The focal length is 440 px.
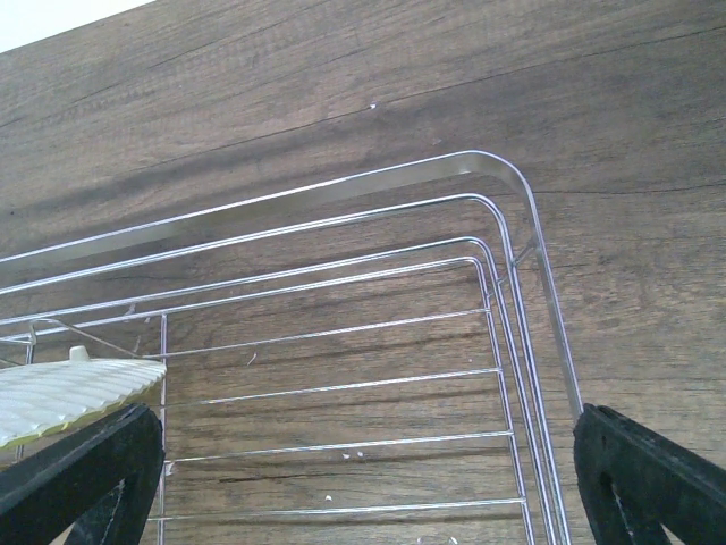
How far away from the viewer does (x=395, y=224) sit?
279 millimetres

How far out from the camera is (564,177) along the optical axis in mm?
258

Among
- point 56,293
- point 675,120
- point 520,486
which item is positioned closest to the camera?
point 520,486

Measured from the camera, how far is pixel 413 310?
26.2 centimetres

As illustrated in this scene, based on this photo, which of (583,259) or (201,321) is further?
(201,321)

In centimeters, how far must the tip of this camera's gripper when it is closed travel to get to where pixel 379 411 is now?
16.4

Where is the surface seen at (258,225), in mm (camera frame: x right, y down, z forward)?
(-71, -33, 306)

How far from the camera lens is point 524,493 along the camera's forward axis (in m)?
0.223

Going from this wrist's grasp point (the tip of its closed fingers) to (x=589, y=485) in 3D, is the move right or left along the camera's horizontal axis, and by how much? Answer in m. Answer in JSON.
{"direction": "right", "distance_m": 0.044}

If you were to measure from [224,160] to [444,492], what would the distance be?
0.265m

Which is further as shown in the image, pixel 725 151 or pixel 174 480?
pixel 174 480

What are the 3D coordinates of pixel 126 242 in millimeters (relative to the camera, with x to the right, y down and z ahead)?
(-177, -23, 332)

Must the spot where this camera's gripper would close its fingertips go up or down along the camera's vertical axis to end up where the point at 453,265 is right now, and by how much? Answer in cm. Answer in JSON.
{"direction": "up", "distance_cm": 3.9}

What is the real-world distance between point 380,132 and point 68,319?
26.9 centimetres

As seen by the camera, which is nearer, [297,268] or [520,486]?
[520,486]

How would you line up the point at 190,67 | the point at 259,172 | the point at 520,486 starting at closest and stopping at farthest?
the point at 520,486 → the point at 259,172 → the point at 190,67

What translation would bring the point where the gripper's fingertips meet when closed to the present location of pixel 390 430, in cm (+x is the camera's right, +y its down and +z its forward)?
(1.5, 5.5, 15.3)

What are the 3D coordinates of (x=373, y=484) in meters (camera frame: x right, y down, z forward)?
(0.007, 0.117, 0.244)

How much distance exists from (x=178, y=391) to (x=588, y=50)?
34.1 cm

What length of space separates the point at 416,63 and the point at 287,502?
0.963 feet

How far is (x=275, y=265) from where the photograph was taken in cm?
29.4

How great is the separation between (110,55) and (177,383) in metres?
0.304

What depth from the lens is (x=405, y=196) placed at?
0.283 metres

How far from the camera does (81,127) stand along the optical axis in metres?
0.378

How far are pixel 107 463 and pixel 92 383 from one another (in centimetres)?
14.6

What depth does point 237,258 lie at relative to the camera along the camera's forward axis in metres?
0.304

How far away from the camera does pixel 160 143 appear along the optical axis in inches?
13.76
